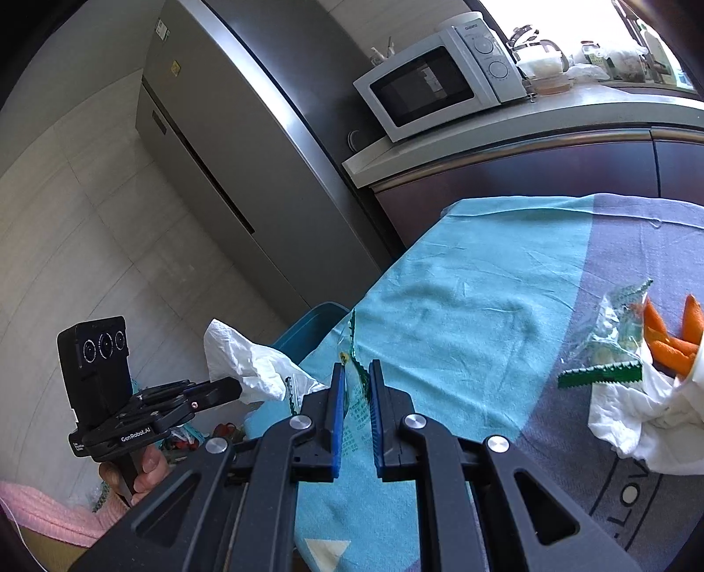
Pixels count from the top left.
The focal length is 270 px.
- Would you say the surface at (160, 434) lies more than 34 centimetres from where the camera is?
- No.
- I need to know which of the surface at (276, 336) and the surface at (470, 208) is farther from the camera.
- The surface at (276, 336).
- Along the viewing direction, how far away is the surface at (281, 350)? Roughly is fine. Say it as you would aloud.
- Fifty-two centimetres.
